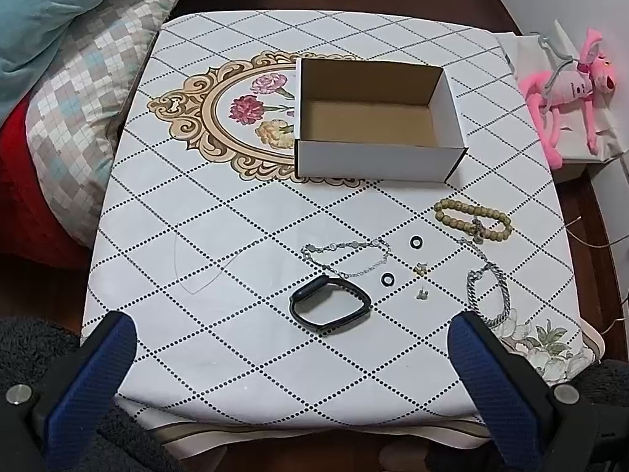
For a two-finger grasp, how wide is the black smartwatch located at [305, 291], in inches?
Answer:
3 inches
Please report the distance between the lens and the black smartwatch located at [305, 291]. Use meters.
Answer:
0.35 meters
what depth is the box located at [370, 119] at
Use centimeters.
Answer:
45 centimeters
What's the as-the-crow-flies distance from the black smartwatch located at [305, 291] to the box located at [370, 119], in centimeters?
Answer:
23 centimeters
